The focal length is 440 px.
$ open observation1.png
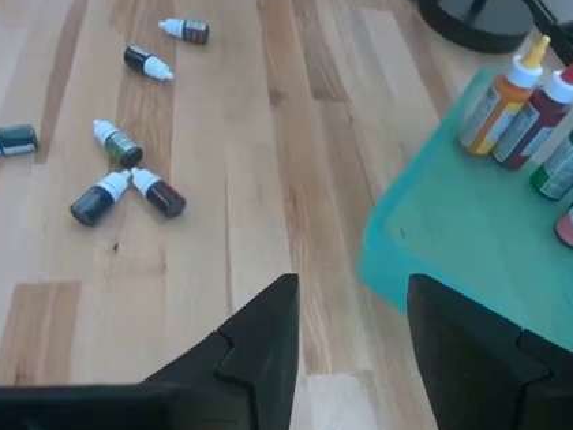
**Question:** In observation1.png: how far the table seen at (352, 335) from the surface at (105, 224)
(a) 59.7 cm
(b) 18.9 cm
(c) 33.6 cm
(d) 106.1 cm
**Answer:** (b) 18.9 cm

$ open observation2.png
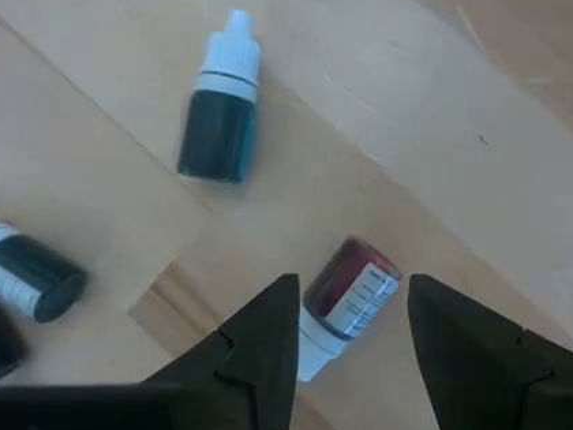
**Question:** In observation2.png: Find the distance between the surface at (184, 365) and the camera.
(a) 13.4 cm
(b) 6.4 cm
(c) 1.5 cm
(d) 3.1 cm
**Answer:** (b) 6.4 cm

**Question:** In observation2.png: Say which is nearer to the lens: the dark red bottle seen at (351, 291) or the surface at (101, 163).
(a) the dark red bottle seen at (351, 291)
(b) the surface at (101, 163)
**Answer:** (a) the dark red bottle seen at (351, 291)

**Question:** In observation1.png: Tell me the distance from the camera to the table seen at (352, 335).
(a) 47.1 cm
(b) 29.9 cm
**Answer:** (b) 29.9 cm

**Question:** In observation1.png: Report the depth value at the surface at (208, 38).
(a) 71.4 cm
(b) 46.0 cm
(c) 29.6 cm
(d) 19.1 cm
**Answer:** (b) 46.0 cm

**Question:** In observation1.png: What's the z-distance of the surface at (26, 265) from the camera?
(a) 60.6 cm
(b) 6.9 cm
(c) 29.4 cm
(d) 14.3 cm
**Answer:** (c) 29.4 cm

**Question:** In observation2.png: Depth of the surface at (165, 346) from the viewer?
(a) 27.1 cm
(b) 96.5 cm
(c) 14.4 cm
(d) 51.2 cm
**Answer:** (c) 14.4 cm

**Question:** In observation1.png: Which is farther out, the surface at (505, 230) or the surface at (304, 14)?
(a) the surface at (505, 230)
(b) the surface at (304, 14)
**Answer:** (b) the surface at (304, 14)

